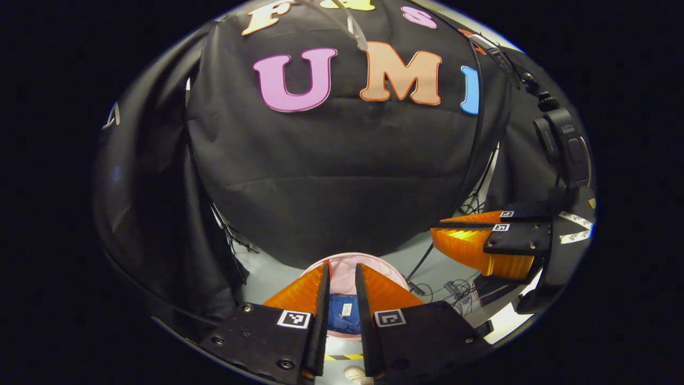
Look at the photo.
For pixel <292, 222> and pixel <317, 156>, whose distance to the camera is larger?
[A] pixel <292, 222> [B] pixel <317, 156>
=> A
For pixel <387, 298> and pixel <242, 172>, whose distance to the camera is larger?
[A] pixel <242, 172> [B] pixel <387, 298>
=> A
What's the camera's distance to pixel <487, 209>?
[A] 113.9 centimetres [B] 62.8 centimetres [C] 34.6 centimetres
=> B
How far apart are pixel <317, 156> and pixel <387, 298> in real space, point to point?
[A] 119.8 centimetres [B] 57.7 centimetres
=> B
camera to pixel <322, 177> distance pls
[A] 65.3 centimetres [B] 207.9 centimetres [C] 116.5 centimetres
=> A
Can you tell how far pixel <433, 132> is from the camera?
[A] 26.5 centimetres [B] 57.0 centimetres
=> B
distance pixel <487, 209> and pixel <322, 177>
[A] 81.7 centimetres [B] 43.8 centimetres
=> A
